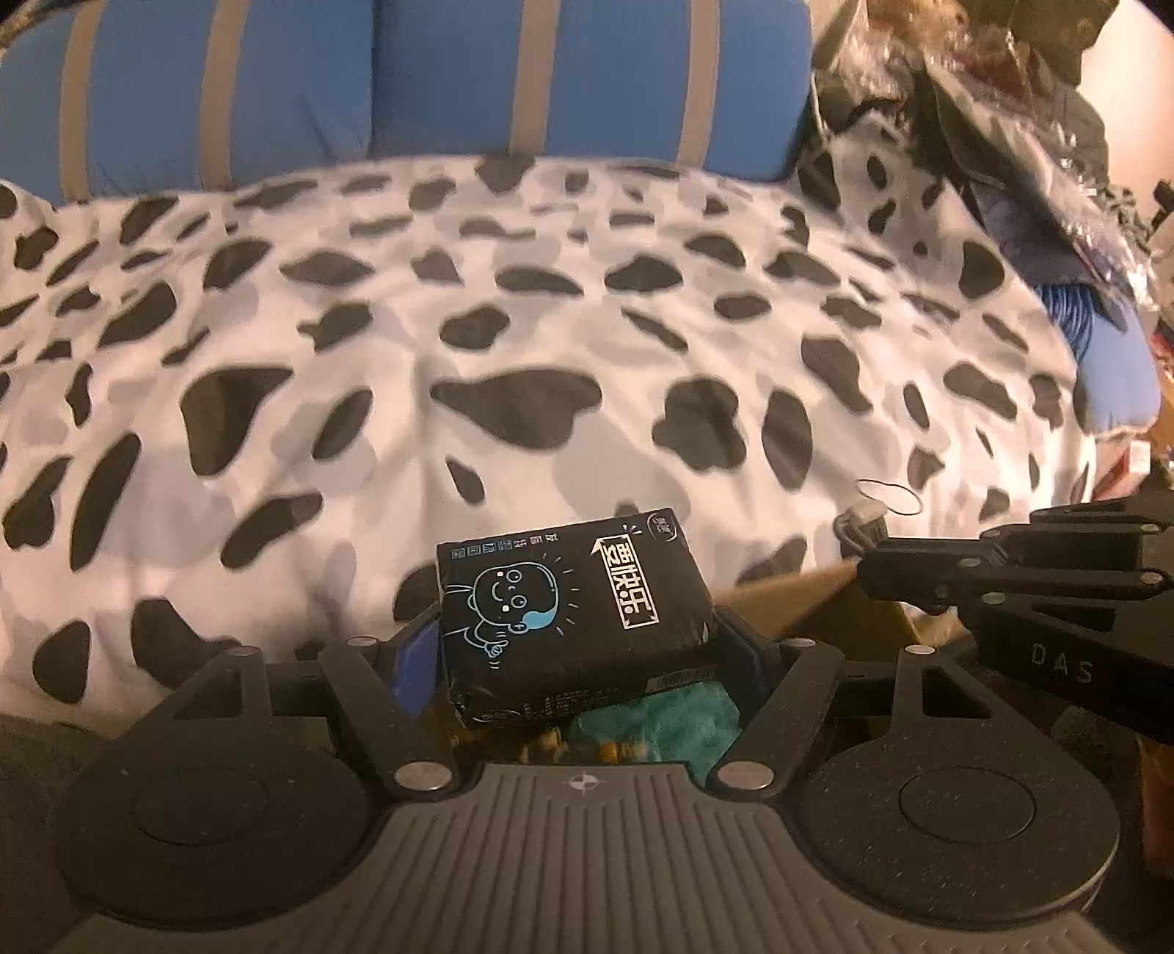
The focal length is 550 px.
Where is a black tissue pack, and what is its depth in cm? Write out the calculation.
Position in the image: (560, 621)
Opposite edges: (442, 641), (710, 599)
Apparent span = sqrt((710 - 442)^2 + (641 - 599)^2) = 271 px
Physical span: about 6.7 cm
Depth = focal length * physical span / apparent span = 550 * 6.7 / 271 = 13.6 cm
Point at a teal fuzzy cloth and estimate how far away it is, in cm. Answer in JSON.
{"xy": [690, 723], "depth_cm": 27.1}
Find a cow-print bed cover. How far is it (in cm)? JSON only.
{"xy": [287, 385], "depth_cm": 30.4}
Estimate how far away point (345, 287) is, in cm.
38.5
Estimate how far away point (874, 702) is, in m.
0.08
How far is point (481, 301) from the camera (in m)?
0.40
